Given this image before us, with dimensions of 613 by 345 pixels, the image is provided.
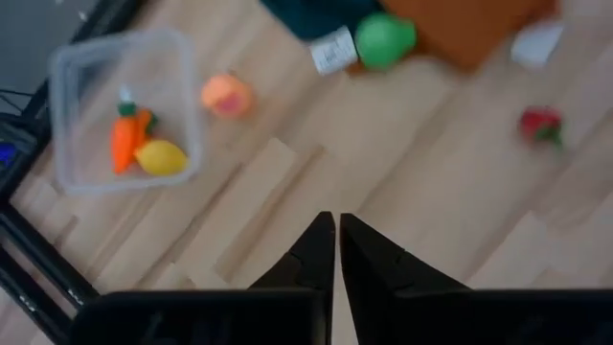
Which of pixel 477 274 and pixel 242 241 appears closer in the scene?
pixel 477 274

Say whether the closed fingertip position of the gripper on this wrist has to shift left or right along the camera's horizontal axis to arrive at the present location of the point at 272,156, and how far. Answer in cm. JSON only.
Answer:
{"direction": "left", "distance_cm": 5.4}

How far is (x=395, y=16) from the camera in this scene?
0.34 metres

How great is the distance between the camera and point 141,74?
1.351ft

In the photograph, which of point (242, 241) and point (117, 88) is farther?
point (117, 88)

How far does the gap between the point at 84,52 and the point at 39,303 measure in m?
0.33

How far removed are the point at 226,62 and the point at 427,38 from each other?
9.44 inches

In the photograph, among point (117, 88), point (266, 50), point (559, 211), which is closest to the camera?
point (559, 211)

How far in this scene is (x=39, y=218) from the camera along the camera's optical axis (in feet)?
1.41

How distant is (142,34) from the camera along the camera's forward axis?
0.41m

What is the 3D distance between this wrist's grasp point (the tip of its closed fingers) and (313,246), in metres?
0.03

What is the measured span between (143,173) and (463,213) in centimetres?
38.9

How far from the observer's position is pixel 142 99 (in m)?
0.41

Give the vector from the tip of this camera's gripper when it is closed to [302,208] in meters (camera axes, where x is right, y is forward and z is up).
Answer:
(-0.018, 0.258, -0.020)

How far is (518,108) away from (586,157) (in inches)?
3.28

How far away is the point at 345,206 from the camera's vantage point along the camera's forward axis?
359 millimetres

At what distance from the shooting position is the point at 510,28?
0.32m

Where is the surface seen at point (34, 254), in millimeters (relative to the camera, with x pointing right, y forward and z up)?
(-366, 408, -105)

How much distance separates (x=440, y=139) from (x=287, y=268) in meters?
0.32

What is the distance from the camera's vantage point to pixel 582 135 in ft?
1.05

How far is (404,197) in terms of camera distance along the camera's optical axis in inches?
13.72

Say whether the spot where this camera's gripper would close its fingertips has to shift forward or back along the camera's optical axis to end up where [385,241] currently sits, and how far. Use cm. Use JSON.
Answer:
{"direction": "back", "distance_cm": 2.7}

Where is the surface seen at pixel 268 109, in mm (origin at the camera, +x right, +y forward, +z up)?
(-49, 380, 80)

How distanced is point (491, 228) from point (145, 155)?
397mm

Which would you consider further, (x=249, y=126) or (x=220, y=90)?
(x=249, y=126)

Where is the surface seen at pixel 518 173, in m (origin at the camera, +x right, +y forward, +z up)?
(0.225, 0.329, 0.002)

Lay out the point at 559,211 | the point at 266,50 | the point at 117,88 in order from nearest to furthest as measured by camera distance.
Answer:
the point at 559,211 → the point at 266,50 → the point at 117,88
